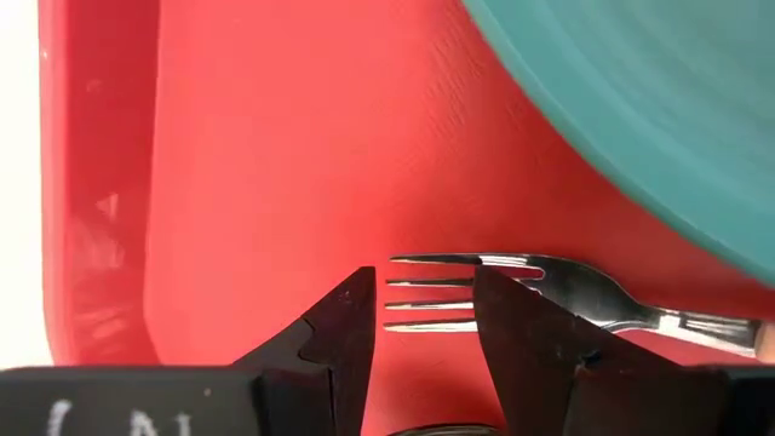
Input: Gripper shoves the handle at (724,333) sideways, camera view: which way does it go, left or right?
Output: right
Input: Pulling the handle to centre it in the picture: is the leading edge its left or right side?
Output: left
